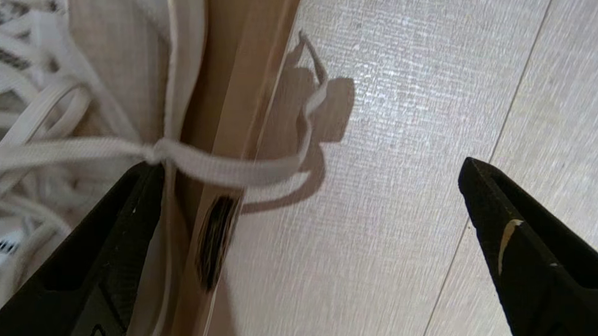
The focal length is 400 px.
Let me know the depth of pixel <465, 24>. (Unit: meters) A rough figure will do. roughly 0.19 m
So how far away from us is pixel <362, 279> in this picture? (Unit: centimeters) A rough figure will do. roughly 23 cm
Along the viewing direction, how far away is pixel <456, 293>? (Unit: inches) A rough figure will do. roughly 9 in
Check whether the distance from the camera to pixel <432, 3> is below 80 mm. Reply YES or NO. NO
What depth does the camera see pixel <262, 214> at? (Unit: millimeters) roughly 218 mm
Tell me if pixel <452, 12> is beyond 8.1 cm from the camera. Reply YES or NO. YES
